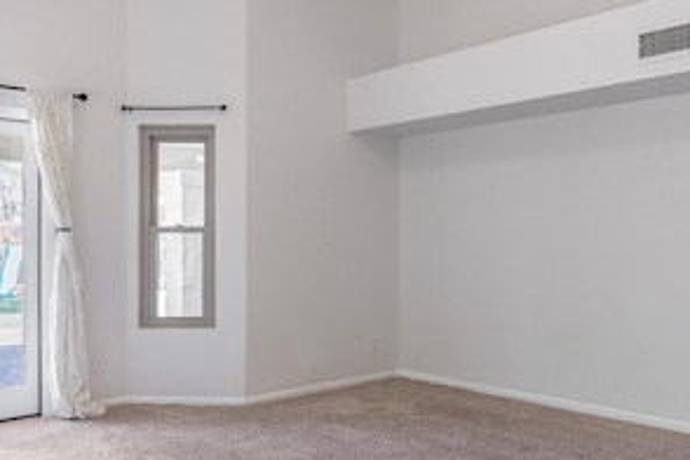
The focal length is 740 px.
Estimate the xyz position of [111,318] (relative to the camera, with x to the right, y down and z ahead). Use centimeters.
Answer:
(-173, 65, 541)

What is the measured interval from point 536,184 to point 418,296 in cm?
146

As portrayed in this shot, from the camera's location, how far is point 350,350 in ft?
20.0

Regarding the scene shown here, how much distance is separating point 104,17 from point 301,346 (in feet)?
9.45

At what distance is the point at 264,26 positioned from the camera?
18.3ft

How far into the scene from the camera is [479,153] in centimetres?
588

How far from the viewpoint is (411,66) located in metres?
5.59

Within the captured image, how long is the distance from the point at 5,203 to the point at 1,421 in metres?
1.50

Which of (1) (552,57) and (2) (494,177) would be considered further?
(2) (494,177)

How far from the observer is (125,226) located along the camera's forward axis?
5471mm

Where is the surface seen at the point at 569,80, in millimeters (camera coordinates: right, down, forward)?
(1389, -927, 4605)

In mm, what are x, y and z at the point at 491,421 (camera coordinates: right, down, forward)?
(981, 1283, 4953)

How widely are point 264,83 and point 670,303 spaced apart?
127 inches

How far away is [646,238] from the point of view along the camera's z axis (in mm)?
4886

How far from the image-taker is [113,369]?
5.42 m

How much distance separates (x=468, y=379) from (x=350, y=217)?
162 cm

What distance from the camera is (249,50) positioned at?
5.51m

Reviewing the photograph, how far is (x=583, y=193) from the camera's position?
17.1 feet

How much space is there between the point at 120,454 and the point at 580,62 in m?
3.62
